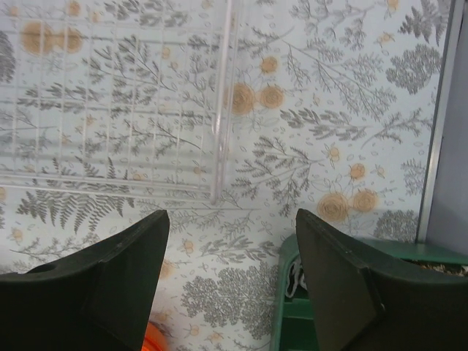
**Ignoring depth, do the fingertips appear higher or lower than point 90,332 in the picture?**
Higher

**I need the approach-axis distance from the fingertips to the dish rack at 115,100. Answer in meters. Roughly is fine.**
0.22 m

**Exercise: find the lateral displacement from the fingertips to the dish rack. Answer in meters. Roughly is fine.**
Left by 0.15 m

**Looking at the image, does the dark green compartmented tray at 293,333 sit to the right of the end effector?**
Yes

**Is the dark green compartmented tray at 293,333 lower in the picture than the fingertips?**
Yes

